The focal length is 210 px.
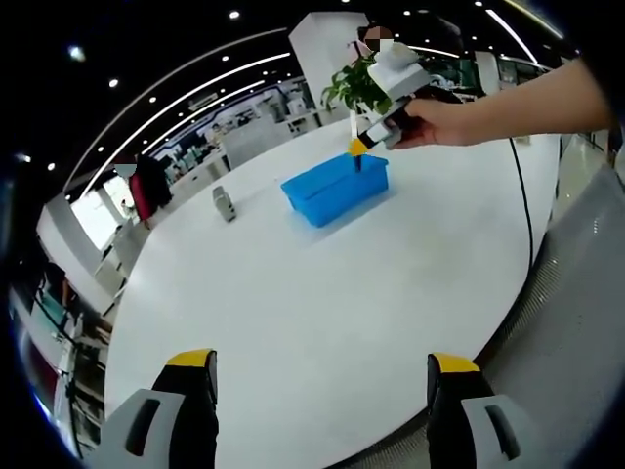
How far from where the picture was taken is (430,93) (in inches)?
7.01

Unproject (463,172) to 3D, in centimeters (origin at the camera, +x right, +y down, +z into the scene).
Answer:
(27.8, -16.0, 31.9)

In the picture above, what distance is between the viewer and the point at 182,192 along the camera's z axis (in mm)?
2107

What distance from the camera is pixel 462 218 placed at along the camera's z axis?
0.796 ft

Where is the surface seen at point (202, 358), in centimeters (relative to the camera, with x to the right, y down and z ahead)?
(-6.2, 5.4, 8.2)

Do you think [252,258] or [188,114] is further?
[188,114]

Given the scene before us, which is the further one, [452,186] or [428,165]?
[428,165]

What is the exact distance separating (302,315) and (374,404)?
124 mm

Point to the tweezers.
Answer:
(354,132)

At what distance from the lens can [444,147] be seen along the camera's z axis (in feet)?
1.39

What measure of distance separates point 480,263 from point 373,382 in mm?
174

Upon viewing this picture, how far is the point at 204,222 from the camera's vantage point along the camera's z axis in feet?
1.79

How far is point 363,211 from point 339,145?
43.9cm

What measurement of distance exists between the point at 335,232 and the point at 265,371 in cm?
21.2

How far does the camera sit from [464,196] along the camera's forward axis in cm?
27.1

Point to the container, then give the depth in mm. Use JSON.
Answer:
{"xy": [332, 191], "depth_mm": 298}

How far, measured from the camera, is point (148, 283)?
0.42 metres

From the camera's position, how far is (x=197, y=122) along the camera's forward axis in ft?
11.74

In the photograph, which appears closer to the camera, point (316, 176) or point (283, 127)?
point (316, 176)
